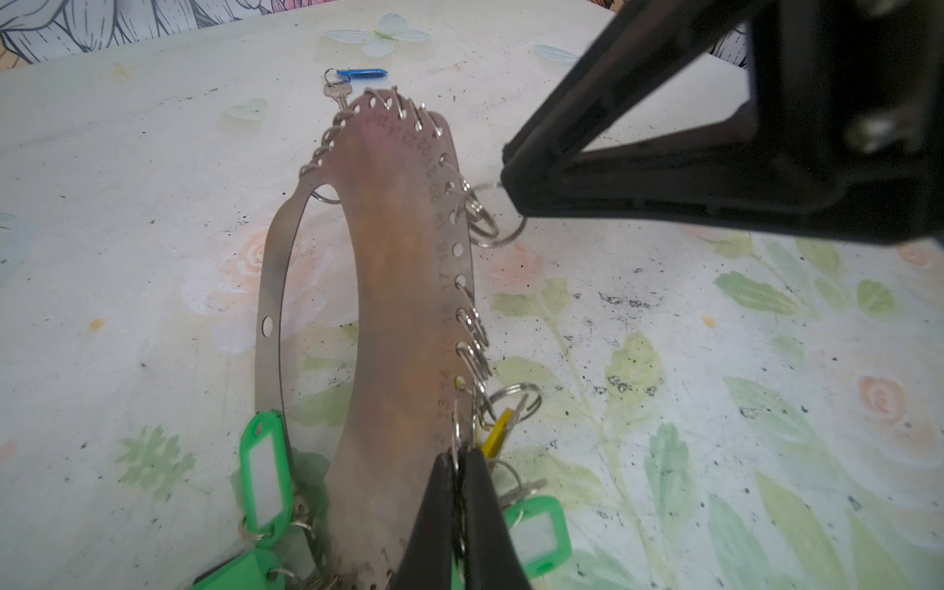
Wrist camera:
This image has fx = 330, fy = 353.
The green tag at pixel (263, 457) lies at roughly 0.14 m from the camera.
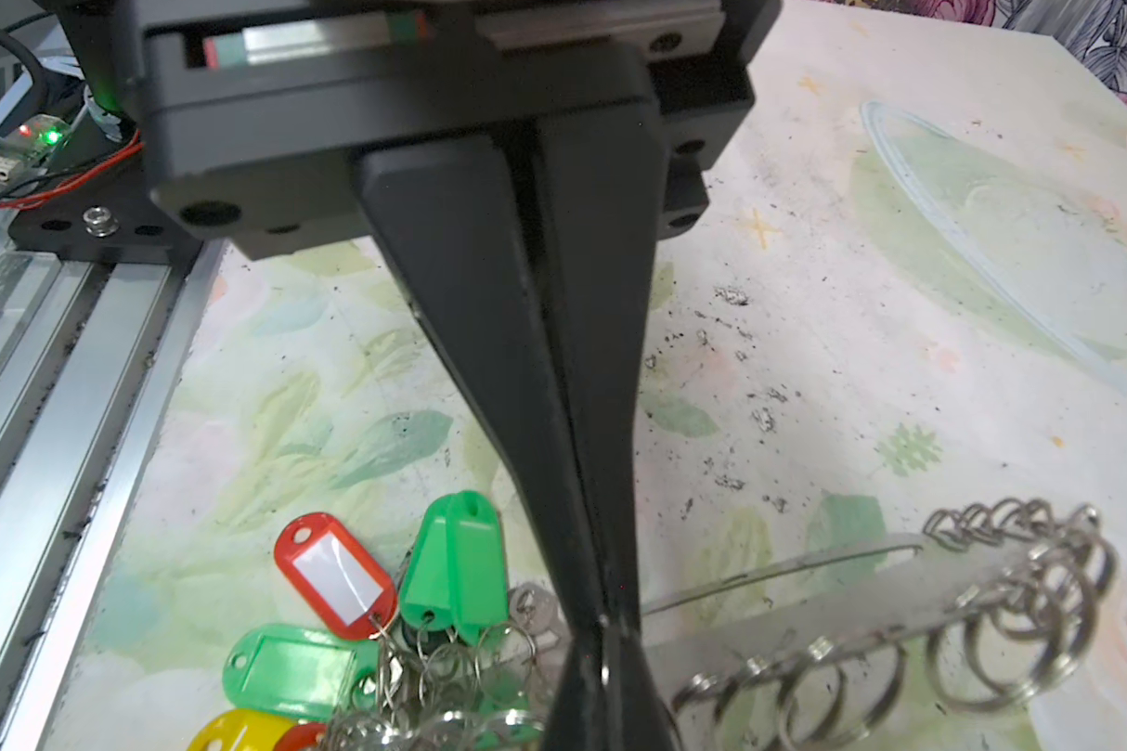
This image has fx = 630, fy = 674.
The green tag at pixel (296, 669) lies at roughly 0.18 m from the camera.
